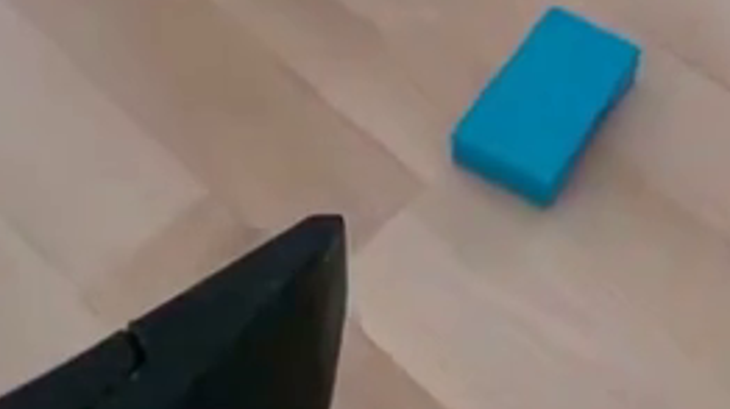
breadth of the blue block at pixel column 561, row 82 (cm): 3.5
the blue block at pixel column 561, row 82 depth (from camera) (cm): 28.3
